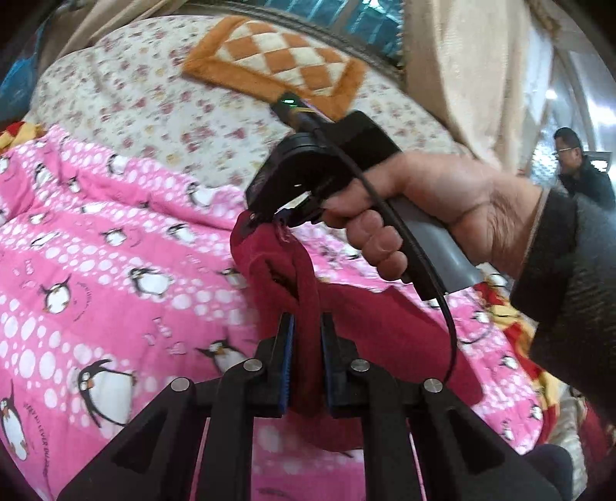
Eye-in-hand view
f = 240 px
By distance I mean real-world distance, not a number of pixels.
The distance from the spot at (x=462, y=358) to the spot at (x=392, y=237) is 22.0 cm.
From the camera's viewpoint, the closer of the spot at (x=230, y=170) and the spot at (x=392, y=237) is the spot at (x=392, y=237).
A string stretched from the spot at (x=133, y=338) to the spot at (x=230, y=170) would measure 35.3 cm.
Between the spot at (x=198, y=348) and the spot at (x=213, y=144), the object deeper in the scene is the spot at (x=213, y=144).
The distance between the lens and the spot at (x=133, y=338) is 14.6 cm.
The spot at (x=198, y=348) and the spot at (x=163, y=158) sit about 37.0 cm from each other.
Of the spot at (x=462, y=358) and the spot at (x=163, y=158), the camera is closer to the spot at (x=462, y=358).
